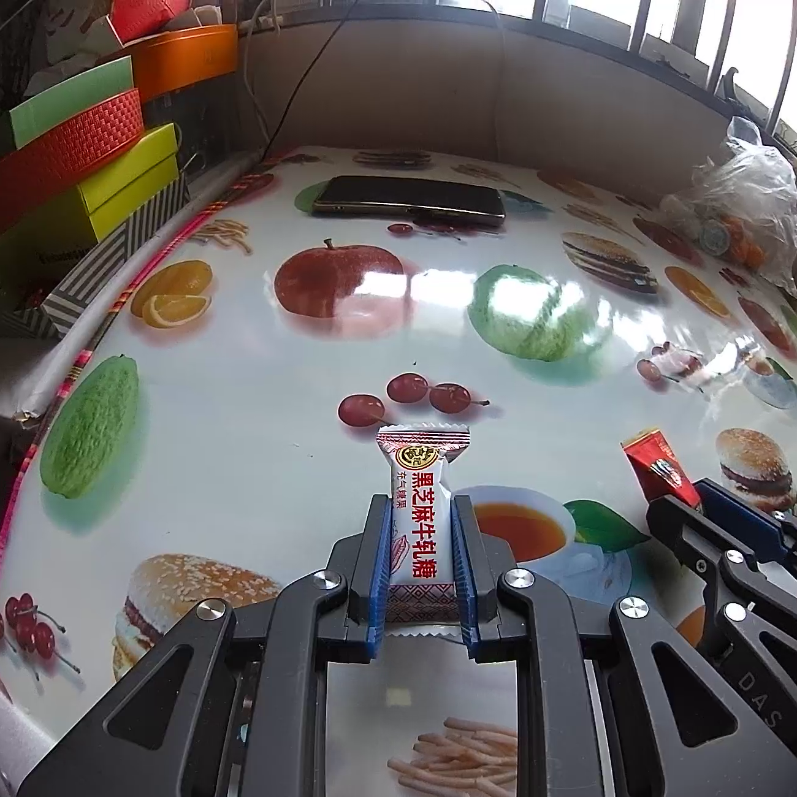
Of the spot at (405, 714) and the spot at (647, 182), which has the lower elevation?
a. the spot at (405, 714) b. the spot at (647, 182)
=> a.
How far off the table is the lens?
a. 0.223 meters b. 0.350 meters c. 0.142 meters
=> c.
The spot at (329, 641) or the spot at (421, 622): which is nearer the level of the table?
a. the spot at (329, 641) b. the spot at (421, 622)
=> b.
